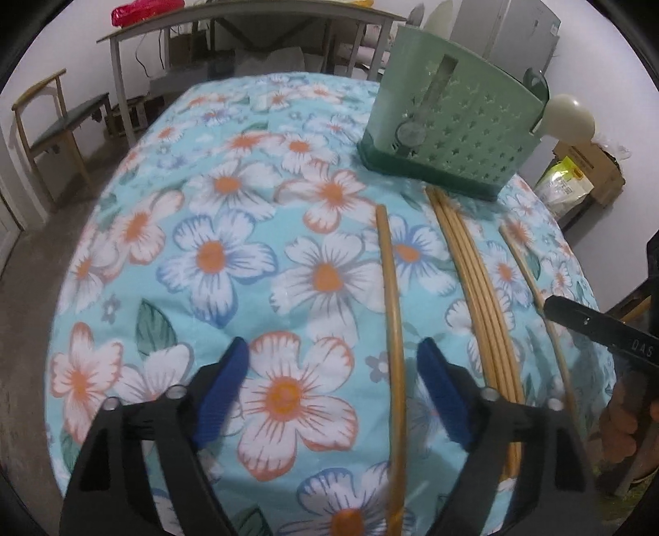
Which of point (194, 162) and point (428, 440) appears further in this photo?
point (194, 162)

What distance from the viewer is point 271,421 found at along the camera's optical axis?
0.10 m

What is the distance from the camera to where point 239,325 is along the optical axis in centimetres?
11.5

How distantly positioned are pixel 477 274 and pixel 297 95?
29.4 centimetres

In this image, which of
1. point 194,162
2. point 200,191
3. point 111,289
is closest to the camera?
point 111,289

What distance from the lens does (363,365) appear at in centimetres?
11.8

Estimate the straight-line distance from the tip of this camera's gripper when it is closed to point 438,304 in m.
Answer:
0.07

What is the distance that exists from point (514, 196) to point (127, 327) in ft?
1.36

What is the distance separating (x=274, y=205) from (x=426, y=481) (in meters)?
0.18

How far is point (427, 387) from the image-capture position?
0.10 meters

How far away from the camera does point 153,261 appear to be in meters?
0.12

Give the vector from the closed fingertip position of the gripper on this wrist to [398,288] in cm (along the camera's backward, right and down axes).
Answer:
(-1.4, 4.0, -2.9)

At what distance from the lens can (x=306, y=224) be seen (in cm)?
15.4

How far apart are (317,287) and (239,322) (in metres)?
0.04

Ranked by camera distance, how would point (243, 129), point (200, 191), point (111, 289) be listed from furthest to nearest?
point (243, 129) → point (200, 191) → point (111, 289)

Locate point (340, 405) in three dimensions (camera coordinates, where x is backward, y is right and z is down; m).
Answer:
(-0.106, 0.005, 0.058)

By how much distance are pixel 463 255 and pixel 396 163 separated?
103mm

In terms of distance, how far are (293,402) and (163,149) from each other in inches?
9.94

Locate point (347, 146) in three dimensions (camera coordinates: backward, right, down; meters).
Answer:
(-0.219, 0.016, -0.125)

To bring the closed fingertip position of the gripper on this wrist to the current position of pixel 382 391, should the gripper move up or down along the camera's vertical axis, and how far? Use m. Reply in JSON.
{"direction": "down", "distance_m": 0.020}

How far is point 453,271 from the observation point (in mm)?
163

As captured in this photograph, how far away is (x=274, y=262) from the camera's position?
0.14m

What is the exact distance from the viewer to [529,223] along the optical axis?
0.23m

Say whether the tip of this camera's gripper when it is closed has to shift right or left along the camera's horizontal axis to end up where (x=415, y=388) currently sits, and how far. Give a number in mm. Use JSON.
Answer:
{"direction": "right", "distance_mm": 44}

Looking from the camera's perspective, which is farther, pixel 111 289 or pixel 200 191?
pixel 200 191

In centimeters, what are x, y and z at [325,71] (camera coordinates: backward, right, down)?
(-123.1, -2.6, -132.0)

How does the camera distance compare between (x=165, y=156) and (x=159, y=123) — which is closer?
(x=165, y=156)
